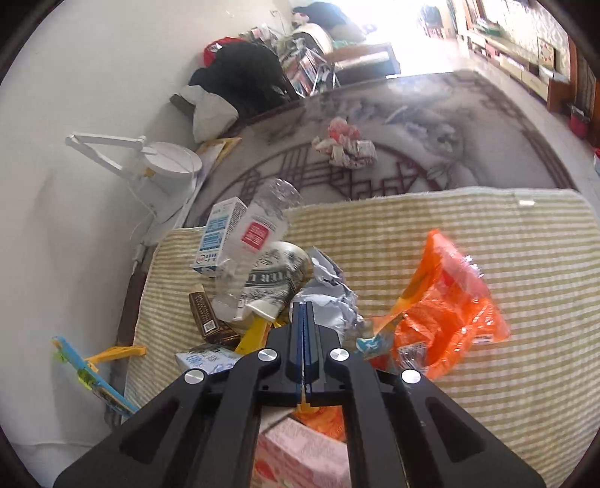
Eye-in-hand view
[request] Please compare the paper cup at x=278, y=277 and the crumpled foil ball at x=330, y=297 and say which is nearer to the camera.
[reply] crumpled foil ball
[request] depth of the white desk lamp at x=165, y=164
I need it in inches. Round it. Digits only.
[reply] 17
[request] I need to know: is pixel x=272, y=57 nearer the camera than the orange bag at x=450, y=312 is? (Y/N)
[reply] N
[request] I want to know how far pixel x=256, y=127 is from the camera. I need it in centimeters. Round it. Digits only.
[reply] 53
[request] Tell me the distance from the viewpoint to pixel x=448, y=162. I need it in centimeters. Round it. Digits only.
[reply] 24
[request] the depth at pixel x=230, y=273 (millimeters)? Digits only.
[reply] 256
